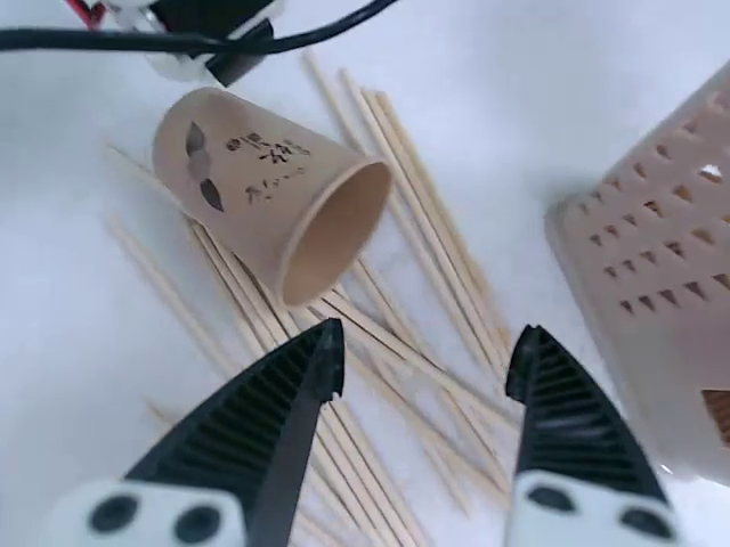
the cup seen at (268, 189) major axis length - 9.9 cm
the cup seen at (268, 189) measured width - 5.5 cm
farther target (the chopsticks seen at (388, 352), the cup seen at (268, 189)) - The chopsticks
